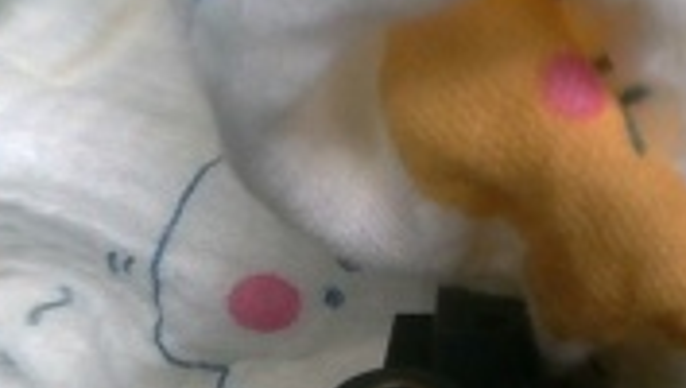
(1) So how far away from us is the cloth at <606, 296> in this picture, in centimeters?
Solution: Roughly 7.6 cm.
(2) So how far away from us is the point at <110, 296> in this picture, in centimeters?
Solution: Roughly 13.7 cm.
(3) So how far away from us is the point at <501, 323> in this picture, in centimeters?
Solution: Roughly 8.7 cm.
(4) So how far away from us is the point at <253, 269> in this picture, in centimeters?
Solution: Roughly 12.9 cm.
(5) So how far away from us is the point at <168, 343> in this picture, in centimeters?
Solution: Roughly 13.3 cm.
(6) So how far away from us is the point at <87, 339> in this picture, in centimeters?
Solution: Roughly 13.5 cm.
